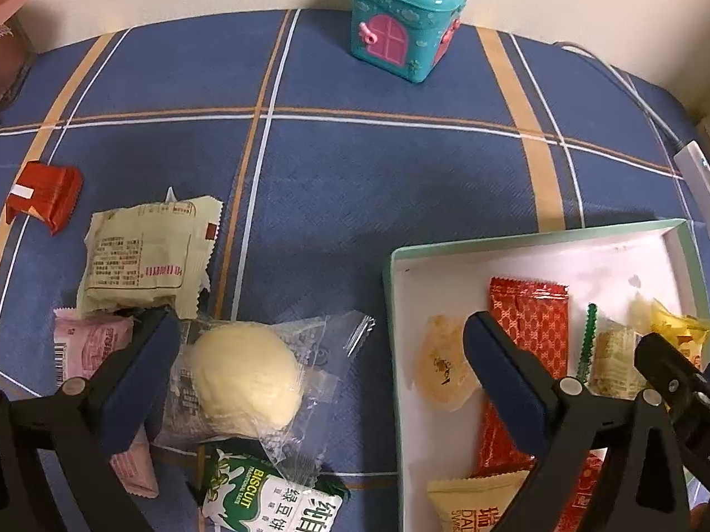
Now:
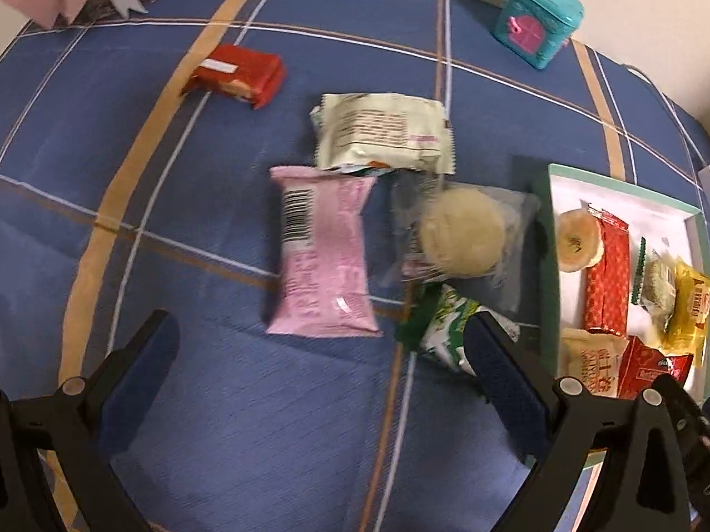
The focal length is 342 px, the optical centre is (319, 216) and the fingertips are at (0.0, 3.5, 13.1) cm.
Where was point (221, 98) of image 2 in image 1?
[34, 222]
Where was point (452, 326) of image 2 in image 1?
[227, 499]
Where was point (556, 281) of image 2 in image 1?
[400, 434]
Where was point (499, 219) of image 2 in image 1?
[288, 364]
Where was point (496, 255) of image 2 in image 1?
[284, 414]
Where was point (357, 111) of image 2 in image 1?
[100, 241]
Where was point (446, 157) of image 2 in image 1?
[189, 293]
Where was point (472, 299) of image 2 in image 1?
[254, 469]
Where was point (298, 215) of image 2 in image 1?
[59, 371]
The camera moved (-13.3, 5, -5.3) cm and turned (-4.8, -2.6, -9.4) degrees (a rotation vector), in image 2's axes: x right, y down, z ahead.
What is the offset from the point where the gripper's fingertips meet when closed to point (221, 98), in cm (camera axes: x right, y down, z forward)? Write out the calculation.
In image 1: (34, 222)
Lens distortion: too large to triangulate
Depth by eye ≈ 26.6 cm
Right of the camera ≈ -8.2 cm
Down from the camera ≈ -9.9 cm
Offset = (right, down, depth) - fingertips = (-8.2, -9.9, 26.6) - (0.0, 3.5, 13.1) = (-8.2, -13.4, 13.5) cm
Between the fingers? no
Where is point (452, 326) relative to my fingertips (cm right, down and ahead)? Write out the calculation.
In image 1: (227, 499)
Lens distortion: too large to triangulate
Depth by eye ≈ 17.9 cm
Right of the camera ≈ 7.6 cm
Down from the camera ≈ 6.3 cm
Offset = (right, down, depth) - fingertips = (7.6, 6.3, 17.9) - (0.0, 3.5, 13.1) = (7.6, 2.8, 4.8) cm
Between the fingers? no
